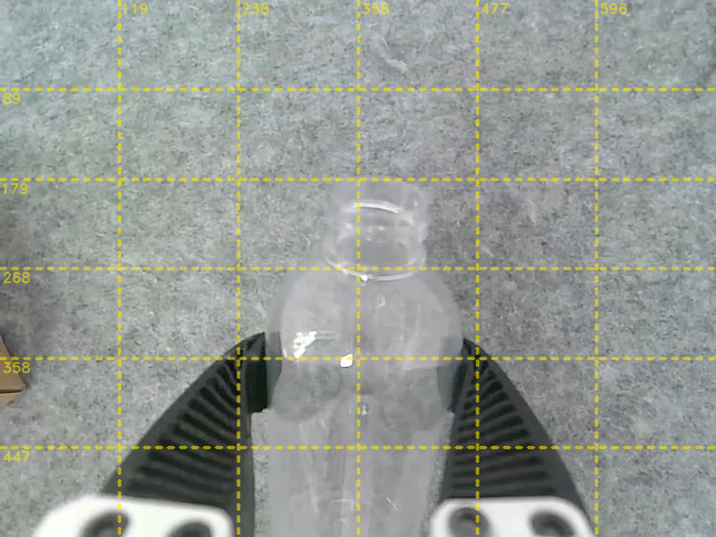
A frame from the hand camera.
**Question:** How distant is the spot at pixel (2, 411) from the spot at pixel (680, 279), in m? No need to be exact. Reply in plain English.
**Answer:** In the real scene, the spot at pixel (680, 279) and the spot at pixel (2, 411) are separated by 0.30 metres, point to point.

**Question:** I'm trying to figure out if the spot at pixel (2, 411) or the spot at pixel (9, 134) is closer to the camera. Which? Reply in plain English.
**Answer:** In the depth comparison of the spot at pixel (2, 411) and the spot at pixel (9, 134), the closer one is the spot at pixel (2, 411).

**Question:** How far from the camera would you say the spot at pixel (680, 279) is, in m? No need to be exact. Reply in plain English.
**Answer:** The camera is separated from the spot at pixel (680, 279) by 0.22 metres.

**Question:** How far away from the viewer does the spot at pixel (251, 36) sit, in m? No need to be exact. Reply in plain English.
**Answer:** The camera sees the spot at pixel (251, 36) at a depth of 0.26 metres.

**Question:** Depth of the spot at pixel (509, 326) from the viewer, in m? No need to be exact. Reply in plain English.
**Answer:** The spot at pixel (509, 326) is at a depth of 0.22 metres.

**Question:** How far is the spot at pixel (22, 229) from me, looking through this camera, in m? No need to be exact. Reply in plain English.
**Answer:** The depth of the spot at pixel (22, 229) is 0.24 metres.

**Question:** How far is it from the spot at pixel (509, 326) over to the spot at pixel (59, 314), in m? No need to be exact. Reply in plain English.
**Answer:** In the real scene, the spot at pixel (509, 326) and the spot at pixel (59, 314) are separated by 0.20 metres, point to point.

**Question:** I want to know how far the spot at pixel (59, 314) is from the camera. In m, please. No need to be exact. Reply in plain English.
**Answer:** Measured from the camera, the spot at pixel (59, 314) is 0.23 metres away.

